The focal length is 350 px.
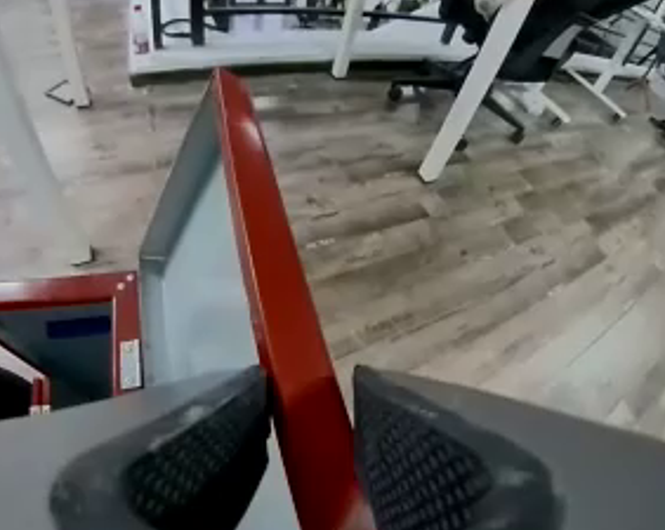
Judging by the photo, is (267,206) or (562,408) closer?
(267,206)

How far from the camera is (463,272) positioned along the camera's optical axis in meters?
1.05

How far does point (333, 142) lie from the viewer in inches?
48.67

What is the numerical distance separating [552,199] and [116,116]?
5.717 feet

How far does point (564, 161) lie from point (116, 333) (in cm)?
192.0

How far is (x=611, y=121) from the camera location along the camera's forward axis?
80.03 inches

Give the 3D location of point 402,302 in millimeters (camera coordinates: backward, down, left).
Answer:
(-951, 102, -183)

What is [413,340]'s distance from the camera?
0.90 m

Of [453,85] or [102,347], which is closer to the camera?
[102,347]

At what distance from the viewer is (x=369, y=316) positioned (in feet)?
2.98

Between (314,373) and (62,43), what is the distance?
1342mm

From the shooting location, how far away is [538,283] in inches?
42.99

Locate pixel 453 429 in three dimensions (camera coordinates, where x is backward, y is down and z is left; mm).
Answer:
(-78, 38, -27)

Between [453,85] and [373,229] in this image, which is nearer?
[373,229]

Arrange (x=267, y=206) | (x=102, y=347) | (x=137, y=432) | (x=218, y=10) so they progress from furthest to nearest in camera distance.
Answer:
(x=218, y=10)
(x=102, y=347)
(x=267, y=206)
(x=137, y=432)

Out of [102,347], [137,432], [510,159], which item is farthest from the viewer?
[510,159]

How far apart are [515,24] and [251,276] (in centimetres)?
100.4

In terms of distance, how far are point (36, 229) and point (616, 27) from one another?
4310 millimetres

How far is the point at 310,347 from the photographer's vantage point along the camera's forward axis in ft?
0.39

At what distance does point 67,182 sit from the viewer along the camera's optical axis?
35.04 inches

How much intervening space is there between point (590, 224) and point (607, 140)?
3.304ft

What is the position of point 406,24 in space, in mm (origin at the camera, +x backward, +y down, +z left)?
(-1800, -1409, -466)

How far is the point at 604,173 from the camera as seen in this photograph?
159.6cm
